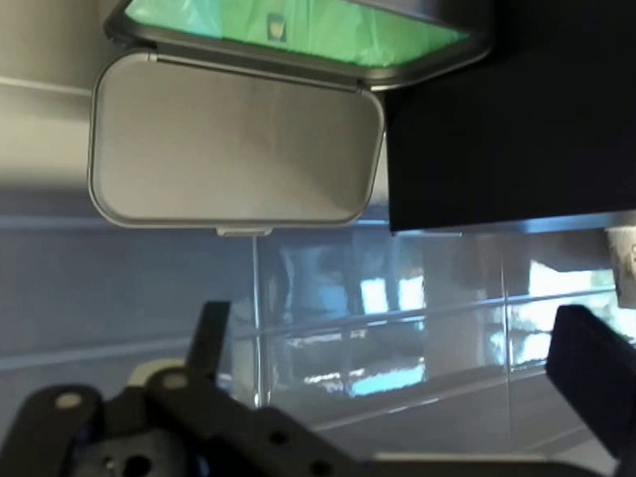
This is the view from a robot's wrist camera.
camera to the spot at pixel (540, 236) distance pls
0.885 m
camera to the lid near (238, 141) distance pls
0.418 m
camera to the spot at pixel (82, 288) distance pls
0.452 m
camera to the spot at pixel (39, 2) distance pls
0.436 m
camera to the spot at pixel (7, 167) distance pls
0.422 m
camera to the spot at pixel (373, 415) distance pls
0.650 m
